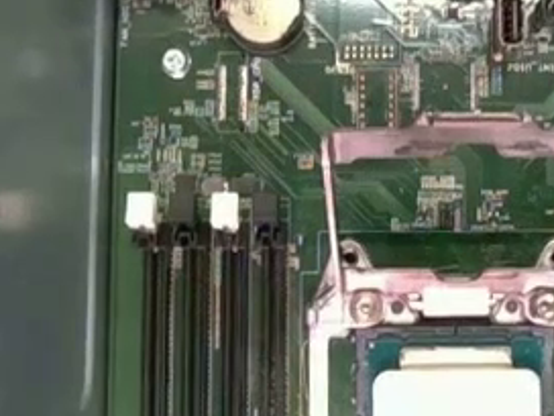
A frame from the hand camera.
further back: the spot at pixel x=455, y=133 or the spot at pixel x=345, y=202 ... the spot at pixel x=345, y=202
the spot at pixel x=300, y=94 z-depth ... 21.8 centimetres
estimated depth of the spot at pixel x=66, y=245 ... 20.2 centimetres
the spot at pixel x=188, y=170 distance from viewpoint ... 22.2 centimetres
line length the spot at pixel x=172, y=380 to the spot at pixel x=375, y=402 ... 5.4 centimetres
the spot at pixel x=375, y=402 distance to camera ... 20.4 centimetres
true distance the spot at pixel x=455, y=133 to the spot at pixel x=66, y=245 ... 9.9 centimetres
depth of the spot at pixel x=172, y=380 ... 21.9 centimetres
